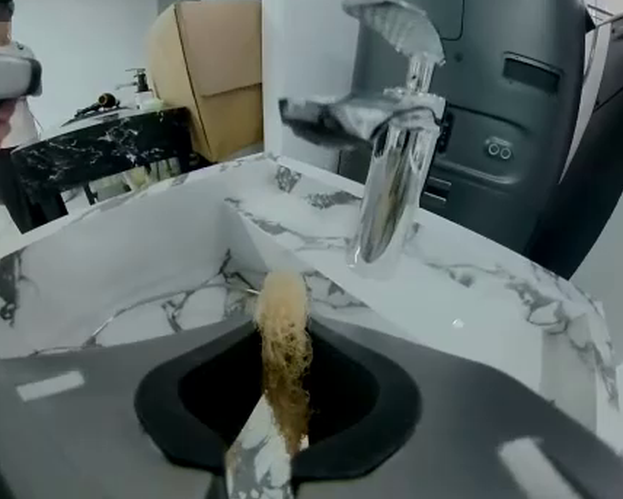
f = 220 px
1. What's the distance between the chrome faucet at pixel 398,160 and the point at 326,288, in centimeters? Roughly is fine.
12
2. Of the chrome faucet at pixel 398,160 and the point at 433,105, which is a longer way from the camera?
chrome faucet at pixel 398,160
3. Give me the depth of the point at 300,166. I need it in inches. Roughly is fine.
11
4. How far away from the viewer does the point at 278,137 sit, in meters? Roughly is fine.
0.60
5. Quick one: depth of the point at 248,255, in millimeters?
294
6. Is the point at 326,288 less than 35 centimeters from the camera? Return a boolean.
true
